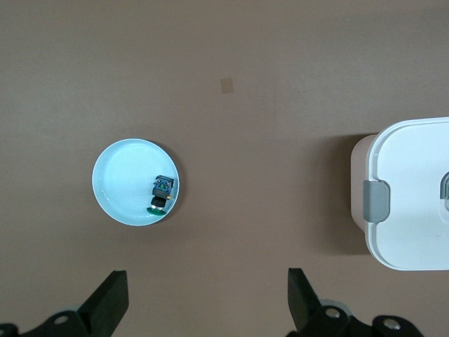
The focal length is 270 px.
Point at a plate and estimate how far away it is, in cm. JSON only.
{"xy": [127, 168], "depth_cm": 57.7}
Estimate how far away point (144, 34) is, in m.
0.541
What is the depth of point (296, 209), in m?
0.572
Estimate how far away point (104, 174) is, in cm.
58.0
